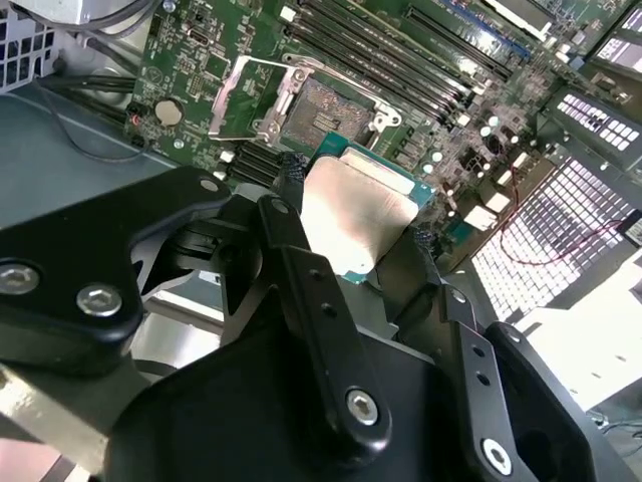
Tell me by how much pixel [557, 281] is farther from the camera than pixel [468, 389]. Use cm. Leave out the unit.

17.9

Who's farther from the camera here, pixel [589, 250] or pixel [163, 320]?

pixel [163, 320]

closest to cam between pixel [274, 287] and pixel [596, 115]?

pixel [274, 287]

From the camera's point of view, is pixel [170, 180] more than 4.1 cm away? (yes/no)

yes

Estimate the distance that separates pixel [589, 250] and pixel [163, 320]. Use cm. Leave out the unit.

37.4

